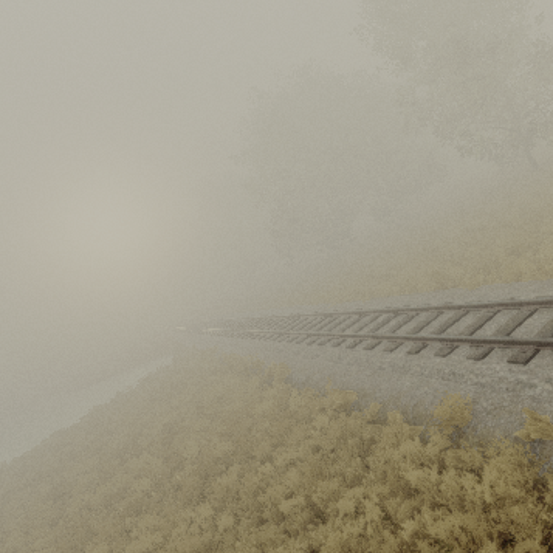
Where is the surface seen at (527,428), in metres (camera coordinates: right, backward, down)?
(3.51, -6.84, 2.10)

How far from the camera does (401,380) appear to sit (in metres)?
11.7

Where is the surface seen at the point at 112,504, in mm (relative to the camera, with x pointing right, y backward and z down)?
(-4483, -16566, 6325)

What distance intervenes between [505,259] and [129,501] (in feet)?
42.8

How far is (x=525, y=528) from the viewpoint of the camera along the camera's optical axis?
20.2ft

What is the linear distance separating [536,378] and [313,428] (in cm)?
617

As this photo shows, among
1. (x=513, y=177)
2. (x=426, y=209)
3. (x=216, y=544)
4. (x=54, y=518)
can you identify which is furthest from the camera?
(x=426, y=209)

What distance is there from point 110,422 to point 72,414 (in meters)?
22.6

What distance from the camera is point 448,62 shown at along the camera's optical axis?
94.5ft

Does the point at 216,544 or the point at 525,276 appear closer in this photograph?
the point at 216,544

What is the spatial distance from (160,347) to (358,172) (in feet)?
87.3

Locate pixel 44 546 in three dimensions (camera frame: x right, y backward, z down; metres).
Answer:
(-6.10, -16.31, 7.14)

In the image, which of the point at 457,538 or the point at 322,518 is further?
the point at 322,518

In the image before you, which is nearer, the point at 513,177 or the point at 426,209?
the point at 513,177

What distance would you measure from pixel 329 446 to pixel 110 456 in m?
13.1

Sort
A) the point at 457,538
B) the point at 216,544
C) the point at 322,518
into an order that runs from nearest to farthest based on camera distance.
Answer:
the point at 457,538
the point at 322,518
the point at 216,544

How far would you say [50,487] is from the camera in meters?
23.1

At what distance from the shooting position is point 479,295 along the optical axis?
14.1 meters

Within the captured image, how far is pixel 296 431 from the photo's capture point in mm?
12471
